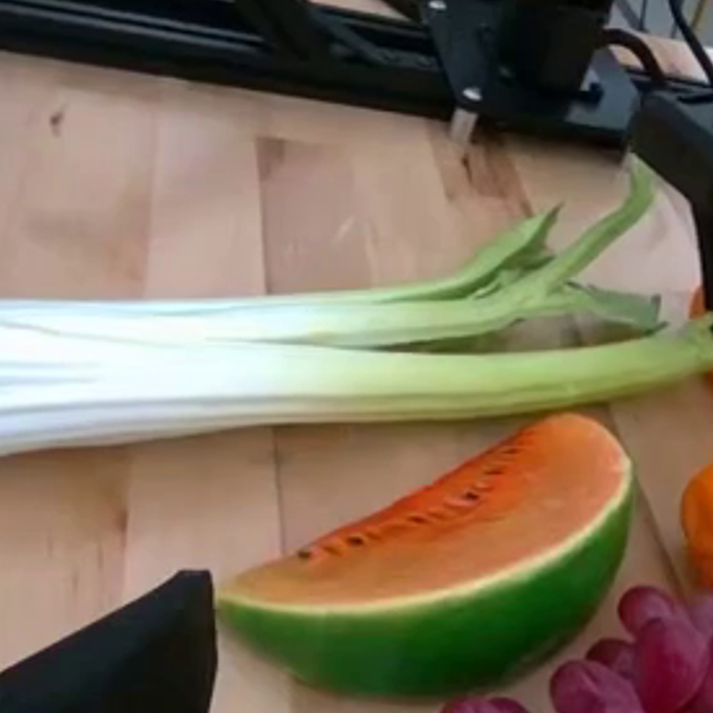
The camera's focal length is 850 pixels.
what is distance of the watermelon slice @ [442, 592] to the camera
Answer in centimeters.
21.9 cm
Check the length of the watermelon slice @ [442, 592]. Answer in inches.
4.4 in
